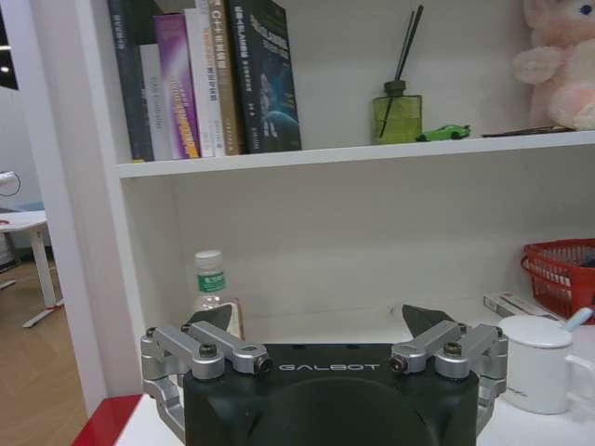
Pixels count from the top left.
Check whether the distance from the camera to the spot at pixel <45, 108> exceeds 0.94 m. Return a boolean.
False
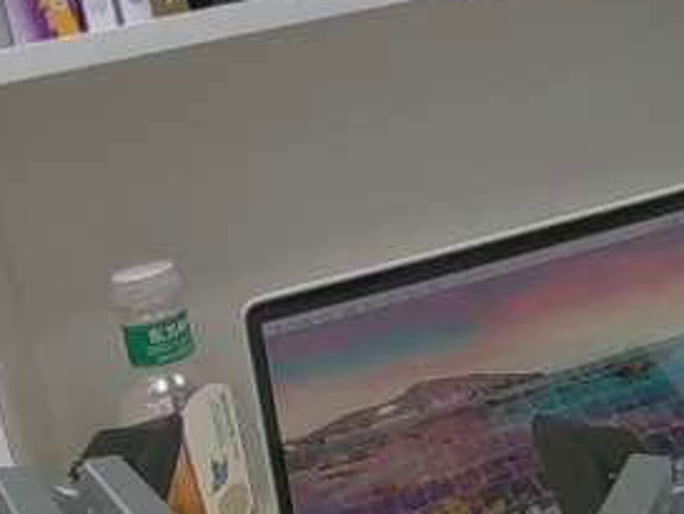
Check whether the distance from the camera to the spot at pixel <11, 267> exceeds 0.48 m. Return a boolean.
True
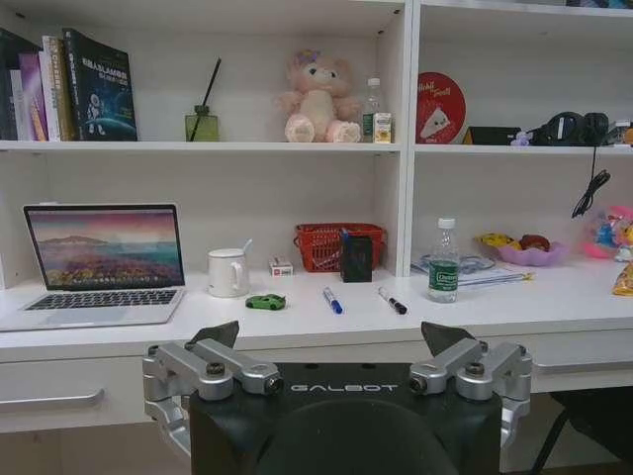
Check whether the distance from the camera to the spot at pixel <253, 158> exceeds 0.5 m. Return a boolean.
True
